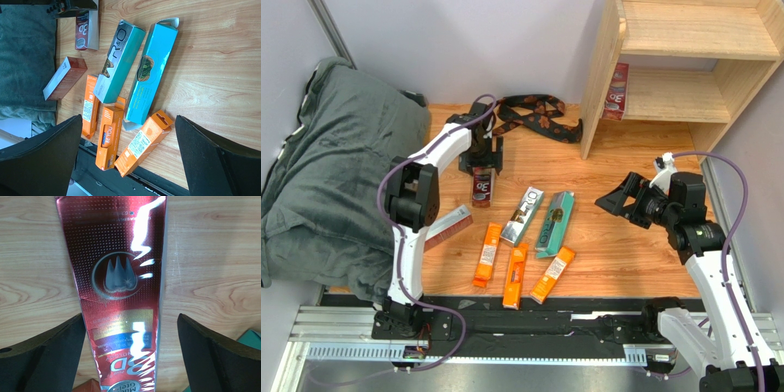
Find the distance between the surface at (31, 37) and the camera. Measure in inches. Answer in JSON.
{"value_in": 22.4}
Tell me the distance from the viewpoint to the surface at (168, 129). Measure in inches. Answer in JSON.
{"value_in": 13.0}
How much distance separates the camera from the flat teal box near (153, 70)? Measure in inches. Answer in JSON.
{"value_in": 12.4}
the depth at the surface at (181, 16)? Measure in inches. Answer in JSON.
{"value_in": 12.6}
Does the gap between the lens and the surface at (194, 69) exceed 8 inches? Answer in JSON.
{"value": true}
Which is closer: the surface at (54, 132), the surface at (238, 10)? Answer in JSON.
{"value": "surface at (54, 132)"}
What's the length of the vector from the flat teal box near (153, 70) to the surface at (31, 37)? Measure in inches. Answer in JSON.
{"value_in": 18.4}
